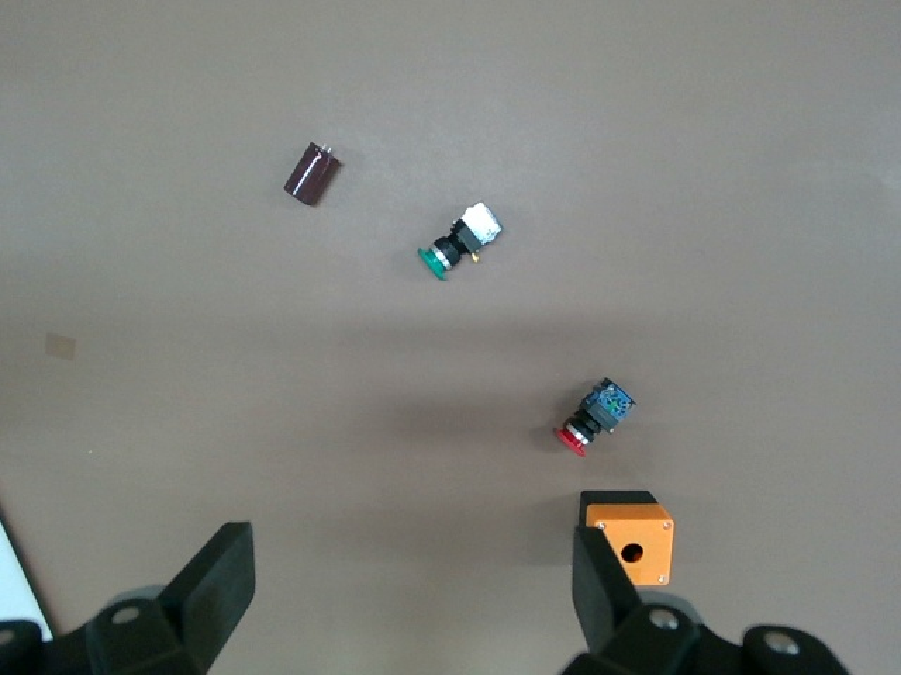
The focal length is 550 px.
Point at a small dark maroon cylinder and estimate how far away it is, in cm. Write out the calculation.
Location: (314, 172)
Edges: (297, 199), (328, 147)
Span in pixels = sqrt((328 - 297)^2 + (199 - 147)^2) = 61 px
Actual span ≈ 5.5 cm
Depth = focal length * actual span / span in pixels = 550 * 5.5 / 61 = 49.6 cm
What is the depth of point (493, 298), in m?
0.543
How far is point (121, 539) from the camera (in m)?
0.595
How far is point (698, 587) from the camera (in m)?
0.601
